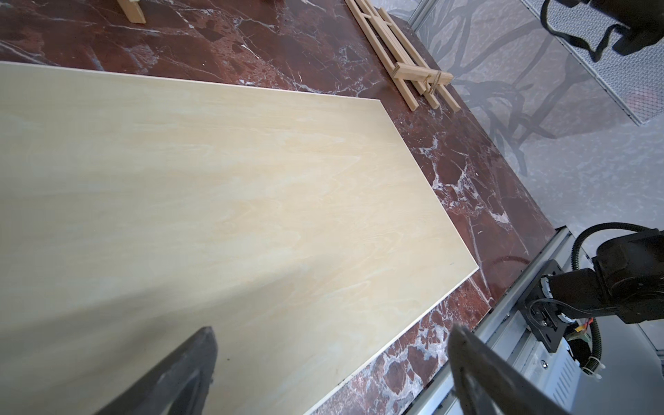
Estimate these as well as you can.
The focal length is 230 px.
Relative to the camera, point (553, 364) sits at a depth of 32 centimeters.
In camera coordinates, point (332, 312) has a depth of 20 centimeters.
Between point (521, 44) and point (399, 148), the more distant from the lens is point (521, 44).
In camera coordinates, point (222, 148) has a depth of 22 centimeters.
Taking depth into account, point (222, 148) and point (512, 303) are 43 centimeters apart.
The range offset of point (512, 303) beyond point (292, 368) is 17 centimeters.
